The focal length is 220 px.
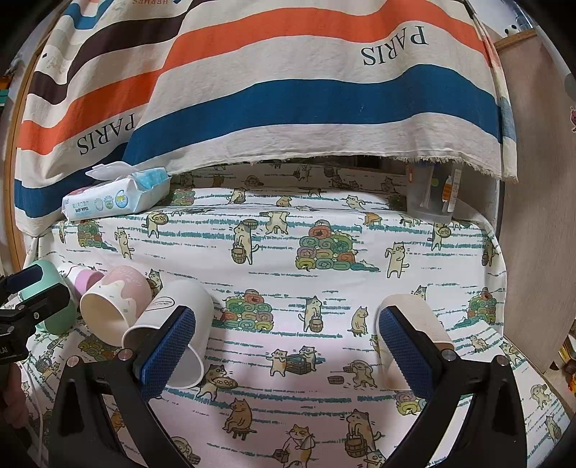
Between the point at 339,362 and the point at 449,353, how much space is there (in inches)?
7.31

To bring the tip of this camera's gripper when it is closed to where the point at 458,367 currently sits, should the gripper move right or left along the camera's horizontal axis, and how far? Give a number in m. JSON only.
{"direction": "right", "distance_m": 0.060}

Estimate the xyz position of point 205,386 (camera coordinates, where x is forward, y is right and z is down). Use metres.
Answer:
(0.178, -0.084, 0.145)

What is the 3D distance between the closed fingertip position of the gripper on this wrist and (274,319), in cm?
17.6

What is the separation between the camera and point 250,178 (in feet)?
1.305

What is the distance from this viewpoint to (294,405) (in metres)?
0.165

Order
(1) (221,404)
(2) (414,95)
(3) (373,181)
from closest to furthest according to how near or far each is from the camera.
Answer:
(1) (221,404) < (2) (414,95) < (3) (373,181)

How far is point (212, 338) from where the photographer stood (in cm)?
25.5

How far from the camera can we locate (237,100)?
25.9cm

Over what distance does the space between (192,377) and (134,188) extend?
0.831 ft

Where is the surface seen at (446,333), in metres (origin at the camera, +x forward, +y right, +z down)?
(0.163, 0.157, 0.090)

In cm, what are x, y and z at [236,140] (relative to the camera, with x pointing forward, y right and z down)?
(27.8, -7.1, -14.1)

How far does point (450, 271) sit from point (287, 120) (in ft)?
1.050

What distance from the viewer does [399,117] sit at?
227mm

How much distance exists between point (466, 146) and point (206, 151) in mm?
355

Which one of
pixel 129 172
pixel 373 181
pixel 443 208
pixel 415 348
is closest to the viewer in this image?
pixel 415 348

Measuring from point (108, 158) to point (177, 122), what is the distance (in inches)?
6.99

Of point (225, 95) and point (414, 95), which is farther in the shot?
point (225, 95)

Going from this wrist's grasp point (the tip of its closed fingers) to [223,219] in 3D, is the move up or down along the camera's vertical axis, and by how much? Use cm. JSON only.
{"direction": "up", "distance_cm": 6.5}

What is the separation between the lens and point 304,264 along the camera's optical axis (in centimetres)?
27.1

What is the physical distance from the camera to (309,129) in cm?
25.9

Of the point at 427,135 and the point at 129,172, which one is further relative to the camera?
the point at 129,172

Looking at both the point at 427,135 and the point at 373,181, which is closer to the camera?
the point at 427,135

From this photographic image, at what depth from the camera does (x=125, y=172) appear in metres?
0.284

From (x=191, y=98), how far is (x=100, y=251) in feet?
0.970

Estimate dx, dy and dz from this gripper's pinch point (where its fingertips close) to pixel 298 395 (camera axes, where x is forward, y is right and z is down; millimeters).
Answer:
(47, 10, 111)

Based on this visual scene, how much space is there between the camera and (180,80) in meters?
0.243
